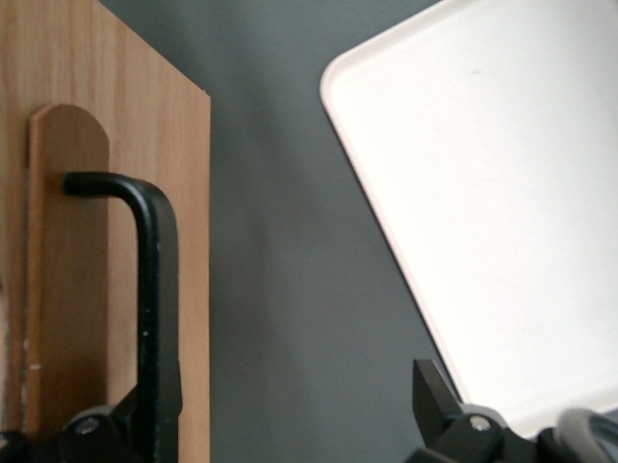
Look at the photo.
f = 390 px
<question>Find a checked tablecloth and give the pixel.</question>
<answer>no checked tablecloth in this image</answer>
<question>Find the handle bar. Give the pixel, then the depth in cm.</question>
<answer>(157, 312), 11.6 centimeters</answer>
